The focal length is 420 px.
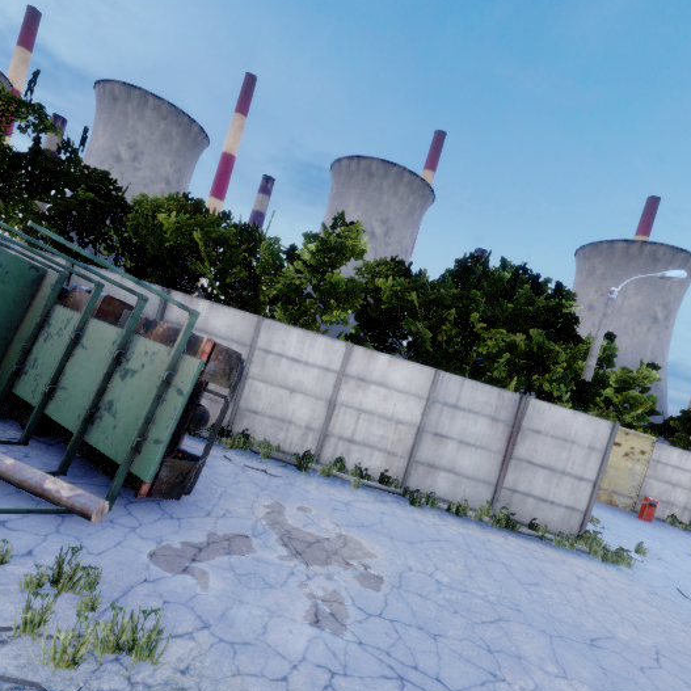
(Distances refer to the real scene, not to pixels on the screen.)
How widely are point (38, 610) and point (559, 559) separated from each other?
10832 mm

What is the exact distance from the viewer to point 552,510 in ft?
40.4

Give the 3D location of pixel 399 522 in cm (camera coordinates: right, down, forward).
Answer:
(125, 412, 947)

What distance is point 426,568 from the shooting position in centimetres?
750

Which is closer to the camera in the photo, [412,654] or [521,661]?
[412,654]

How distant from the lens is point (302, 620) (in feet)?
16.5

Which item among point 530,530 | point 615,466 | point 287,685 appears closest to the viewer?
point 287,685

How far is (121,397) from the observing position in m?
7.05

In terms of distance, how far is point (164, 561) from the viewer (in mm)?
5409

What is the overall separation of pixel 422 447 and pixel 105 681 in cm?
1007

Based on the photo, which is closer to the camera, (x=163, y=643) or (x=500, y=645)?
(x=163, y=643)

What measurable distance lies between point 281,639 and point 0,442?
249 inches

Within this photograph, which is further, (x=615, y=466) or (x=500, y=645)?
(x=615, y=466)

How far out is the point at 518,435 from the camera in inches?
488

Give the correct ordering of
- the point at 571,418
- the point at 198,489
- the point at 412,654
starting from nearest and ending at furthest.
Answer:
the point at 412,654 < the point at 198,489 < the point at 571,418

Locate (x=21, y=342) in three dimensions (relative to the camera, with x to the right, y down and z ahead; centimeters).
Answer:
(-698, -3, 906)

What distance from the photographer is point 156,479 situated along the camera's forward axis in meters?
6.76

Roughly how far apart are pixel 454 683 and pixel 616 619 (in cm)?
509

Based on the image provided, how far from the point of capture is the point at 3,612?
149 inches

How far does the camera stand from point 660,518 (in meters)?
20.6

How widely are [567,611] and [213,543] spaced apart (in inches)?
255

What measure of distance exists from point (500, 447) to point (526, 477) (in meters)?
1.16

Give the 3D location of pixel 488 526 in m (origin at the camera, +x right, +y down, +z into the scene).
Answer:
(3.91, 4.98, 11.19)
